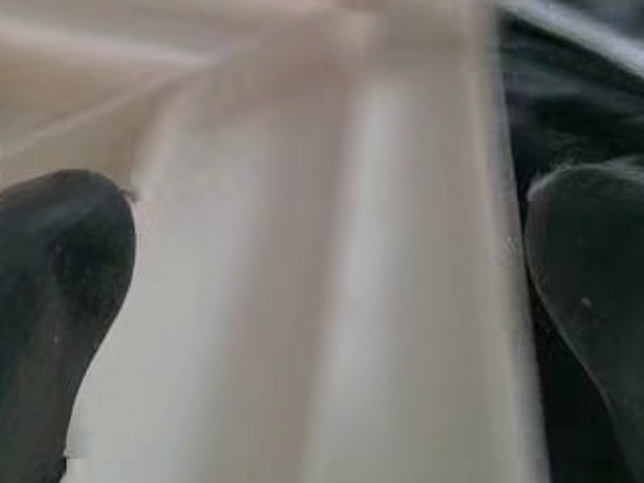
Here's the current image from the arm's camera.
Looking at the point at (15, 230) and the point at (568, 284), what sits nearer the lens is the point at (15, 230).
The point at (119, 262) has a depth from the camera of 9.4 centimetres.
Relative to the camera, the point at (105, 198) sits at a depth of 9.0 centimetres.
